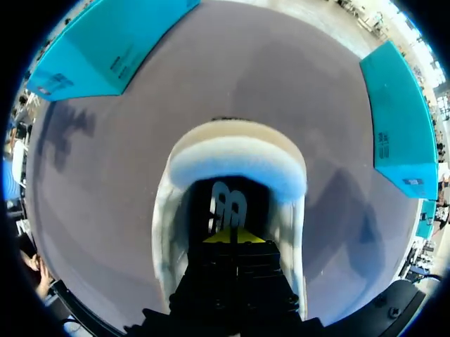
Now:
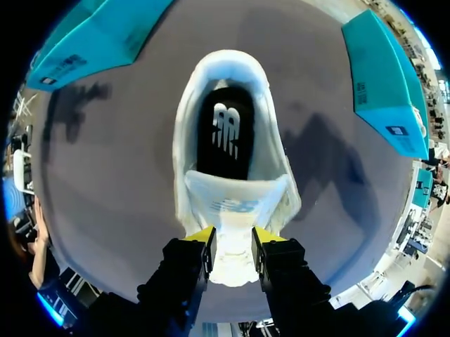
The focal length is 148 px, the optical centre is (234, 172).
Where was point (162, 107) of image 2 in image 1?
[150, 161]
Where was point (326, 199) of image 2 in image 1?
[335, 263]
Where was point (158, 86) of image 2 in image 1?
[147, 132]
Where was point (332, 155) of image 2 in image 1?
[347, 219]
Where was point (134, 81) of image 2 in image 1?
[121, 120]
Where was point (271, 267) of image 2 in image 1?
on the gripper
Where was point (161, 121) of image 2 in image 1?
[148, 181]
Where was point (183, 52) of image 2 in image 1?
[181, 87]
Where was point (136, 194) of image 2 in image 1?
[123, 254]
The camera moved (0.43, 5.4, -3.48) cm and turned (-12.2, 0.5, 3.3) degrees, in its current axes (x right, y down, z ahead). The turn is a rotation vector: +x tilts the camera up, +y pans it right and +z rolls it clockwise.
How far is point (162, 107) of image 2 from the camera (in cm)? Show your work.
Match in image 1: (150, 161)
Lens distortion: too large to triangulate
Estimated depth ≈ 17.2 cm
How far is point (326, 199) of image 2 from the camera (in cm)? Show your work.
Match in image 1: (335, 263)
Lens distortion: too large to triangulate
Estimated depth ≈ 23.1 cm
